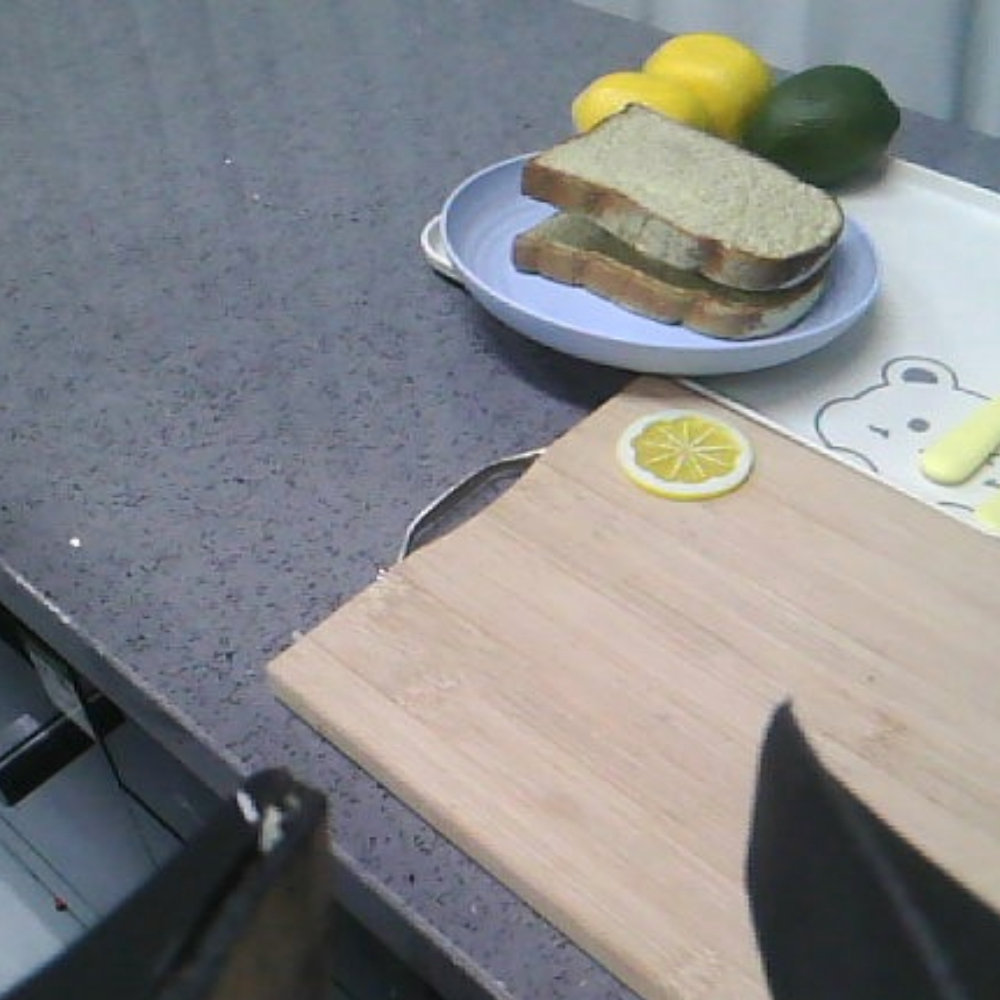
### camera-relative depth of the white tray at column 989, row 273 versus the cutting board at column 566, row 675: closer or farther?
farther

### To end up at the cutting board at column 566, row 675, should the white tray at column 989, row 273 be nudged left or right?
left

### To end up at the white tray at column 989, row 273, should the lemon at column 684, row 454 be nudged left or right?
right

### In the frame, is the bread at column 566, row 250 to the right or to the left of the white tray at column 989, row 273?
left

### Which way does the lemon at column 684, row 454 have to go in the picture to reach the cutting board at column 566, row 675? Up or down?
down

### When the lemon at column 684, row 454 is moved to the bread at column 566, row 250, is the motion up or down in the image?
up

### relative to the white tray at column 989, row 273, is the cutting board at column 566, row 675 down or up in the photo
down

